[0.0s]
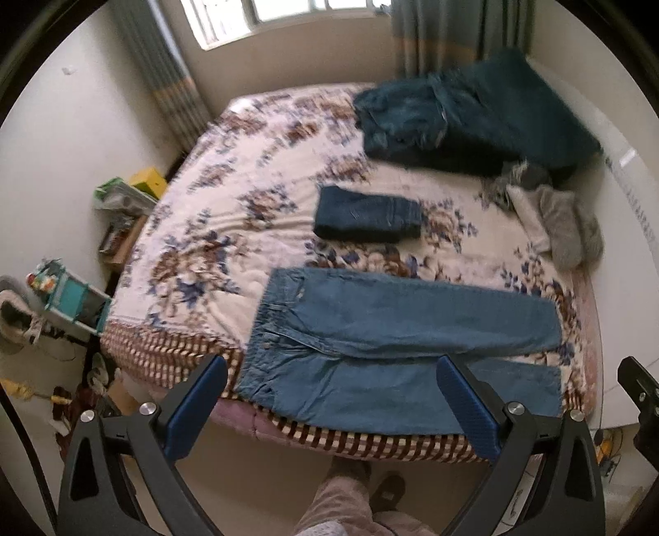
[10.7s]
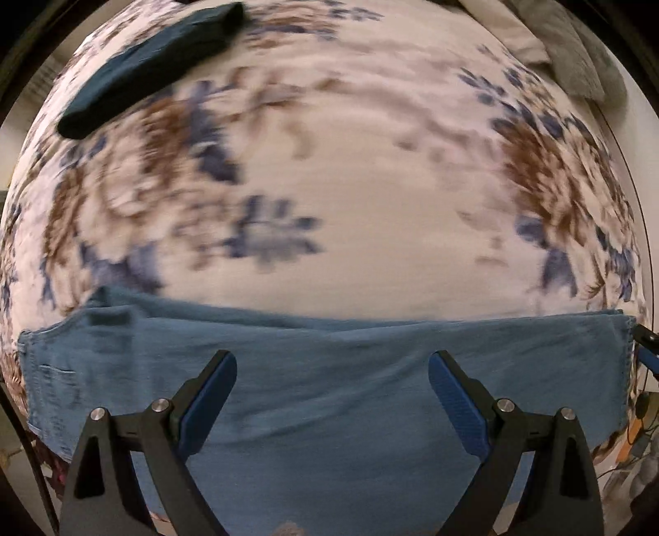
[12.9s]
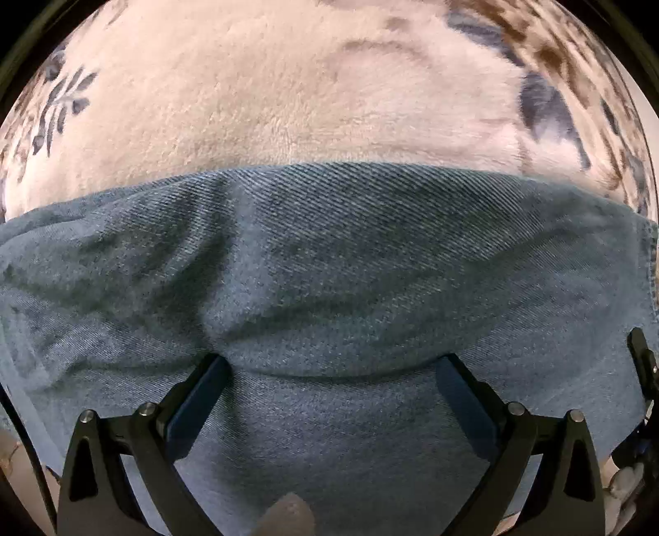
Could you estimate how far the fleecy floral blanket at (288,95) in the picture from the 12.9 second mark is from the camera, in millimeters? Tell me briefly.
Roughly 87 mm.
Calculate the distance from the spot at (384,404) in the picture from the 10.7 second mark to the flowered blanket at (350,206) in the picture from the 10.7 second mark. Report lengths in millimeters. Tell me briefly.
Around 154 mm, point to point.
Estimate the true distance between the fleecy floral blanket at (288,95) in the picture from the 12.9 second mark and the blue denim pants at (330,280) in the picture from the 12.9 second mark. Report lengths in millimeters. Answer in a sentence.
My estimate is 82 mm.
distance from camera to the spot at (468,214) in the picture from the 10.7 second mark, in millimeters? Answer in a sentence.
It's about 195 mm away.
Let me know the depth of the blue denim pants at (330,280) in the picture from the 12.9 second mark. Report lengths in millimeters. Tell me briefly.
Approximately 88 mm.
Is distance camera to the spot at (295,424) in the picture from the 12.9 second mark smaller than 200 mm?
yes
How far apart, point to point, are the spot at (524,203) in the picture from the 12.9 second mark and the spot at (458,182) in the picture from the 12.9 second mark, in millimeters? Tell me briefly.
roughly 35 mm
